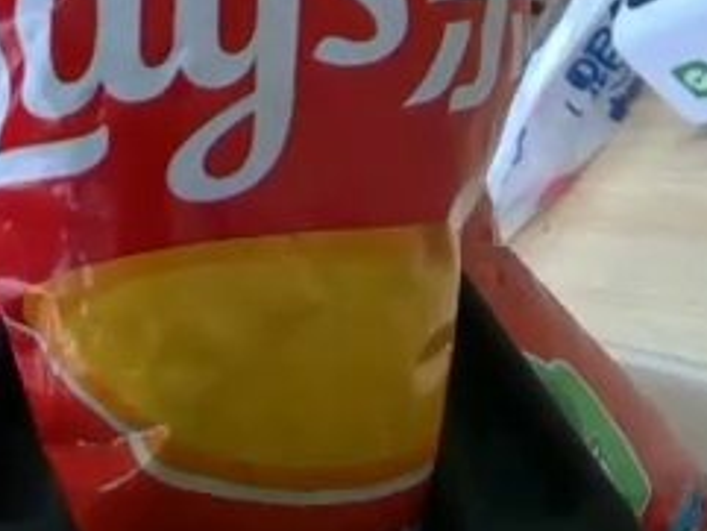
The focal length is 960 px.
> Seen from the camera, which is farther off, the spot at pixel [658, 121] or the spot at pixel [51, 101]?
The spot at pixel [658, 121].
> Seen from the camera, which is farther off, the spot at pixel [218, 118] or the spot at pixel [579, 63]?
The spot at pixel [579, 63].
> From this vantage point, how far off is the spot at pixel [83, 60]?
2.5 in.
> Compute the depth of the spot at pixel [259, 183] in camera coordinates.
2.7 in.
